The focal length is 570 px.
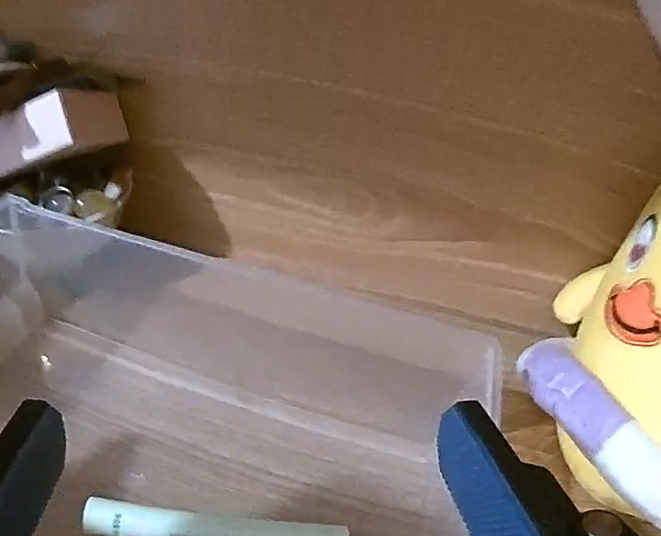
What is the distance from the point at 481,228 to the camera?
346 millimetres

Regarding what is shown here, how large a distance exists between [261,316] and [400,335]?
2.55 inches

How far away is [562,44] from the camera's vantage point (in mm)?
276

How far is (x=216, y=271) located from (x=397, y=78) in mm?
152

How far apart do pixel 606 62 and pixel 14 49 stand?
0.374 meters

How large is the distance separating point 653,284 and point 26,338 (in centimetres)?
32.6

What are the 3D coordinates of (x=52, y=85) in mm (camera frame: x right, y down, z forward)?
(-158, -107, 288)

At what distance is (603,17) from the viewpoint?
262 mm

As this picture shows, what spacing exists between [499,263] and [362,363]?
13.8cm

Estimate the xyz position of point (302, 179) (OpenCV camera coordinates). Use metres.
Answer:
(-0.017, -0.056, 0.355)

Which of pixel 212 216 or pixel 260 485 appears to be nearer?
pixel 260 485

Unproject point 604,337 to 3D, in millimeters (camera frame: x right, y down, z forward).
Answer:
(130, 33, 245)

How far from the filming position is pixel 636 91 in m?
0.278

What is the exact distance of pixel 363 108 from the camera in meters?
0.323

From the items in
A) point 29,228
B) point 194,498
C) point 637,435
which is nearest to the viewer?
point 637,435

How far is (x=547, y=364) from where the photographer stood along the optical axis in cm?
25.1

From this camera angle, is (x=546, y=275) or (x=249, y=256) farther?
(x=249, y=256)

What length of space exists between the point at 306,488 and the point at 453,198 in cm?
19.0

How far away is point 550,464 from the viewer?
0.926 feet

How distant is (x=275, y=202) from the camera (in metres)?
0.367

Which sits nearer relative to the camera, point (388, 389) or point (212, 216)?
point (388, 389)

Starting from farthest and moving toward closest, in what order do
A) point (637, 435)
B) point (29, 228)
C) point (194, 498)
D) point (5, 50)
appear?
point (5, 50), point (29, 228), point (194, 498), point (637, 435)

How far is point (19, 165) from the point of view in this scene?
0.968 ft
